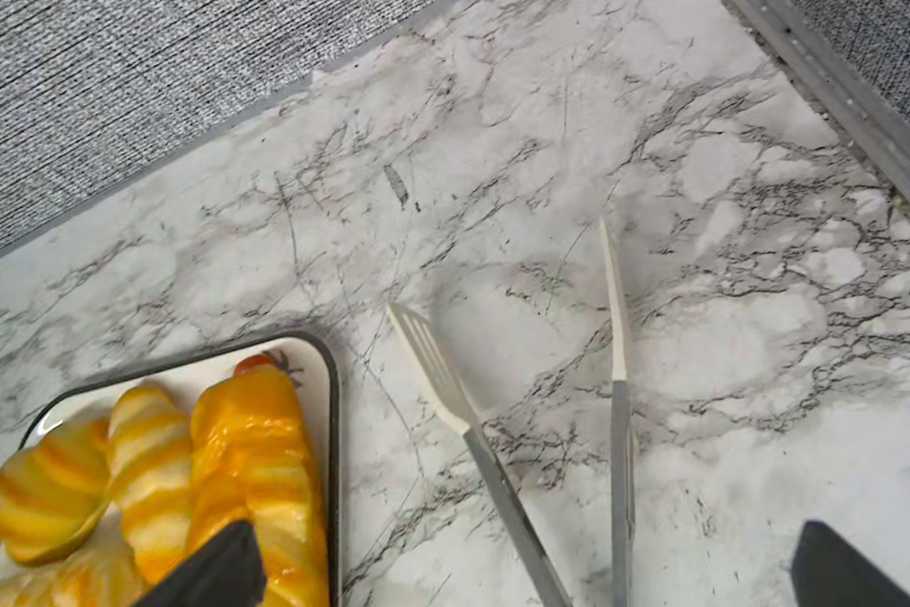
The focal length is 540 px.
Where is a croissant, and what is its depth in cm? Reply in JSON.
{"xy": [150, 435], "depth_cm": 35.7}
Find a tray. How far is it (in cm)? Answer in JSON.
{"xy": [188, 375], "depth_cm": 39.9}
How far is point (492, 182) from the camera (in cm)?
41.1
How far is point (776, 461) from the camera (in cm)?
29.1
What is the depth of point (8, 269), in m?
0.511
